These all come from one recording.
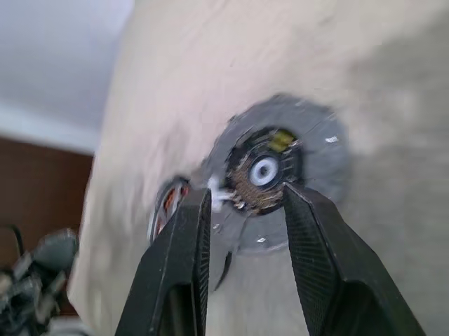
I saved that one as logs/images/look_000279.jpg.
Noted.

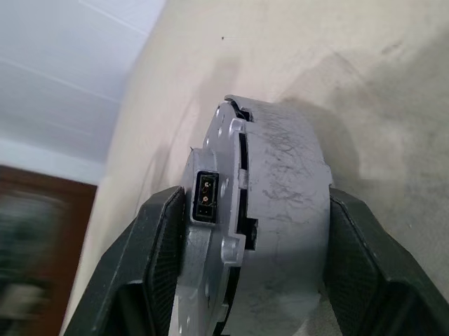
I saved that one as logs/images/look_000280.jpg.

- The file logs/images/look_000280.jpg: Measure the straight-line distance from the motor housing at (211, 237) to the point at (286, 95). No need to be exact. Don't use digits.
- eight centimetres
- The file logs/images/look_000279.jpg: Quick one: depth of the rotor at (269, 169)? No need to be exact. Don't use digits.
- fourteen centimetres
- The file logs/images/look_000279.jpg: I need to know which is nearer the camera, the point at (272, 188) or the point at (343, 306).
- the point at (343, 306)
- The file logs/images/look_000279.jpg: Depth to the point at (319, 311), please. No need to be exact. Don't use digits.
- seven centimetres
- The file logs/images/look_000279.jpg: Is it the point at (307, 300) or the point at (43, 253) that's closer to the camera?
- the point at (307, 300)
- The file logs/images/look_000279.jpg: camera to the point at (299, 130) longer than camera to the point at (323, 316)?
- yes
